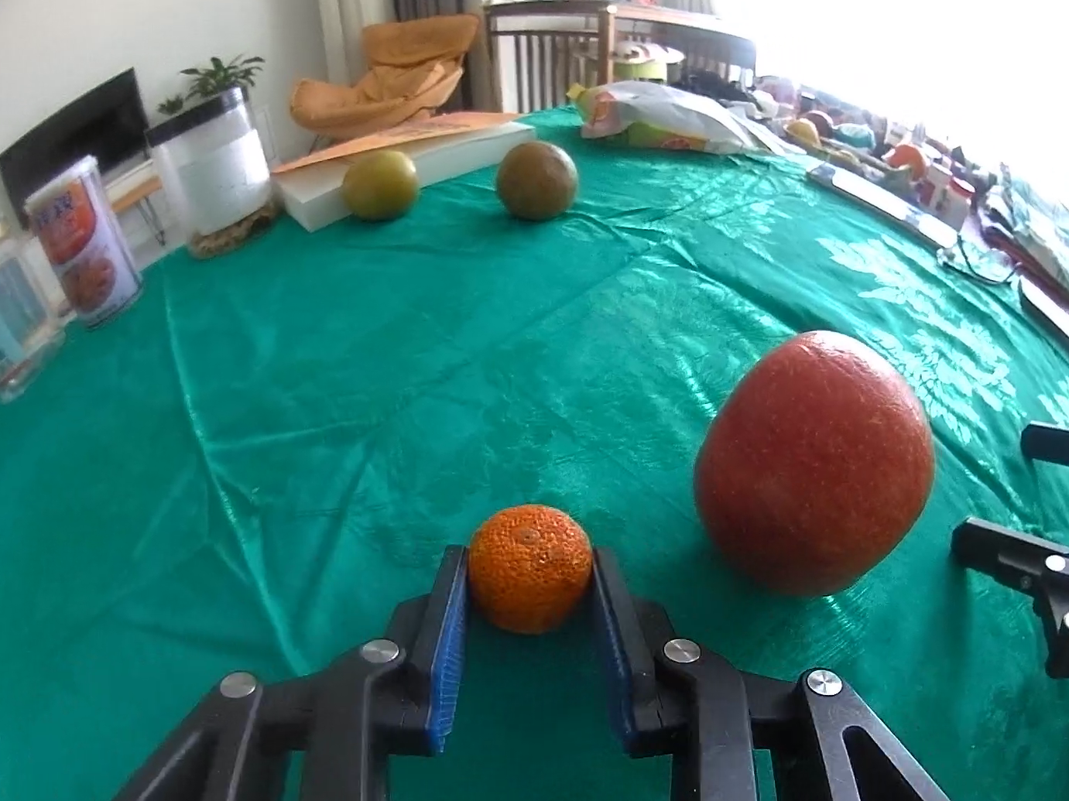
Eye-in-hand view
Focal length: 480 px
Across, is the small orange mandarin at (530, 578) bigger than 54 mm? (Y/N)
Answer: N.
Estimate depth: the snack bag at (672, 116). (in mm)
Answer: 334 mm.
Give me the depth of the large red apple at (815, 474). (in mm)
Answer: 82 mm.
What's the depth of the green tablecloth at (378, 391) in this frame in mm?
Answer: 177 mm.
what is distance of the small orange mandarin at (530, 578) to the camera
(in mm)
Answer: 103 mm.
